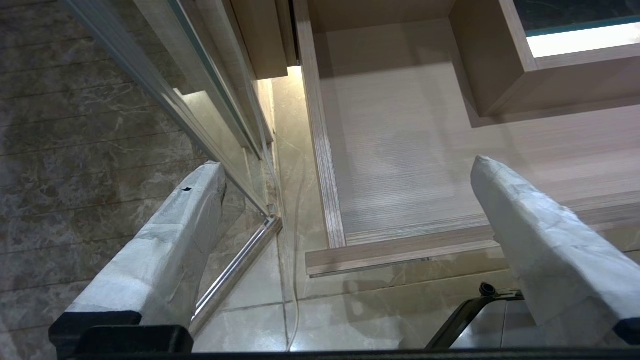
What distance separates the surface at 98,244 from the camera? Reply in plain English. Around 613 millimetres.
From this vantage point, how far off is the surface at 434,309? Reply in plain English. 633 millimetres or so.
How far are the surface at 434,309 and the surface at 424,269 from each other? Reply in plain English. About 79 millimetres apart.
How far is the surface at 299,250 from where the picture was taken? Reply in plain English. The camera is 677 millimetres from the surface at 299,250.
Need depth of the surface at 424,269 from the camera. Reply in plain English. I'd say 664 millimetres.
